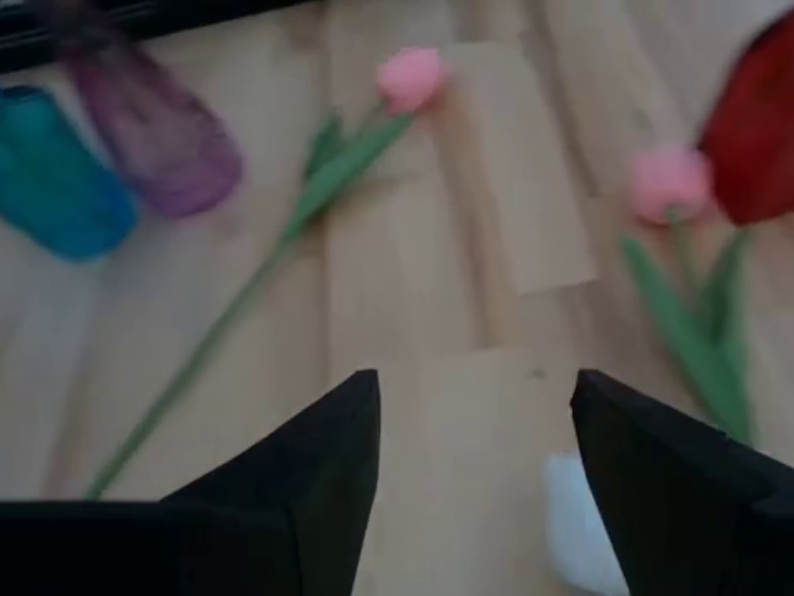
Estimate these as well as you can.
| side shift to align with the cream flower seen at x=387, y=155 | no cream flower visible |
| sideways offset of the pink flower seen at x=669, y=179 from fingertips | right 0.10 metres |
